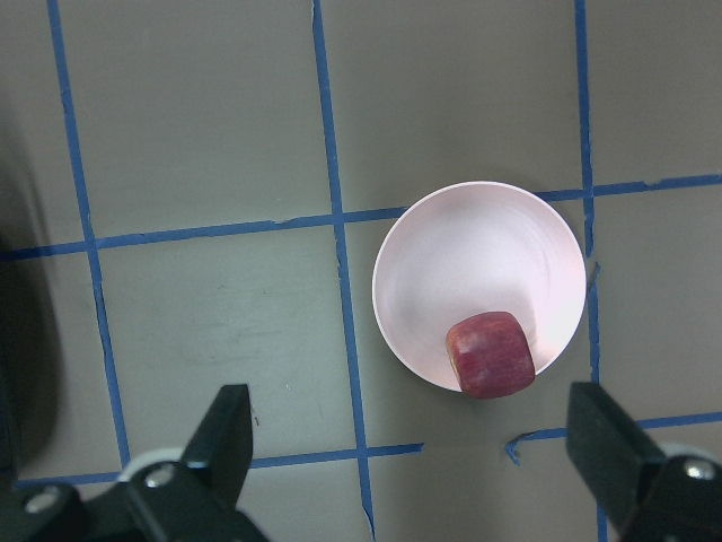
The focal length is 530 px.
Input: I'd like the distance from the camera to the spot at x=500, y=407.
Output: 52.6 centimetres
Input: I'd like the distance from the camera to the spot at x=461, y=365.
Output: 45.1 centimetres
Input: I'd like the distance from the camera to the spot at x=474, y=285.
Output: 50.7 centimetres
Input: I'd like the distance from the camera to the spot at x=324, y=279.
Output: 50.9 centimetres
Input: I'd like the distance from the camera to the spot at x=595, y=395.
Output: 13.1 centimetres
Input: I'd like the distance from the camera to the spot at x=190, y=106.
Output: 48.9 centimetres
